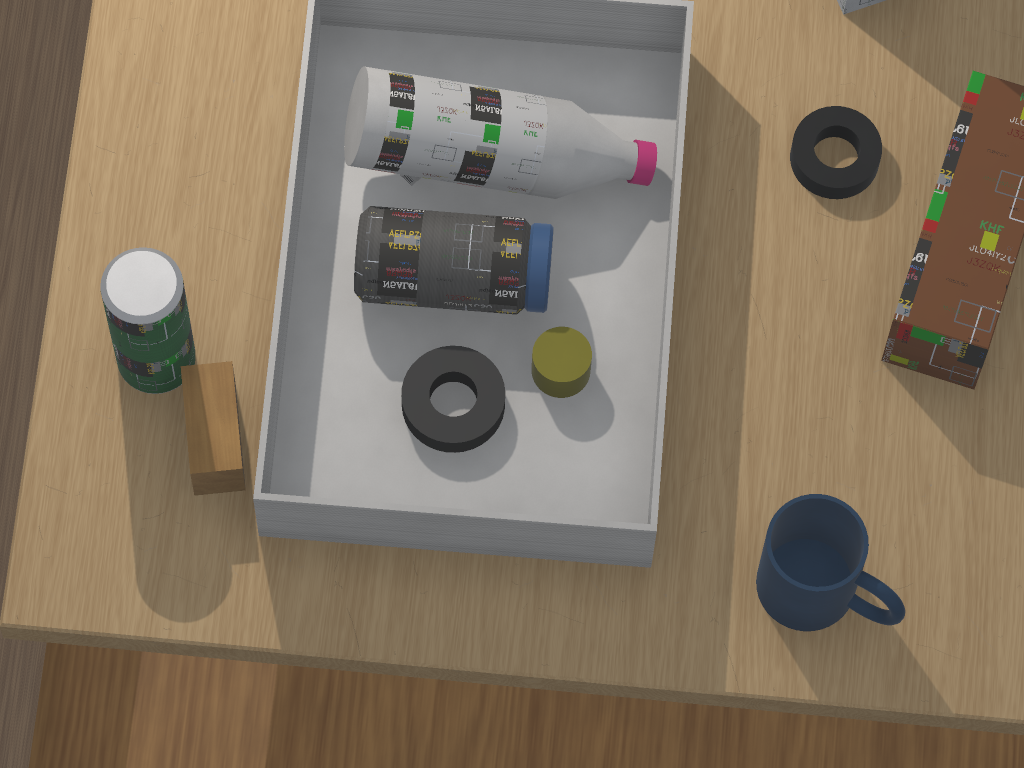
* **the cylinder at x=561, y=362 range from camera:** 2.53m
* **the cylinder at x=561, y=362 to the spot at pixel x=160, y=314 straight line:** 0.28m
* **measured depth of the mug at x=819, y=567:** 2.51m
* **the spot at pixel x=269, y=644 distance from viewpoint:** 2.49m
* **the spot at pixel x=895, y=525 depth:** 2.53m
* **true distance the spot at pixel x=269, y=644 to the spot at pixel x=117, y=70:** 0.43m
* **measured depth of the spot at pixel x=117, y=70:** 2.64m
